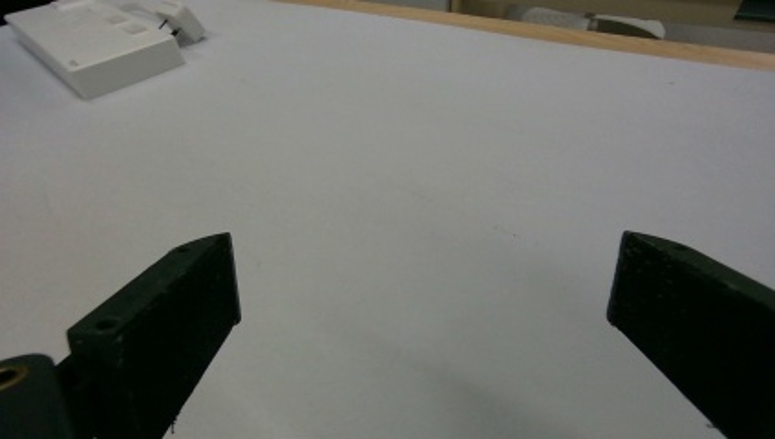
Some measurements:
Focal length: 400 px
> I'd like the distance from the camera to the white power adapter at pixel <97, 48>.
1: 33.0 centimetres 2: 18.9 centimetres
1
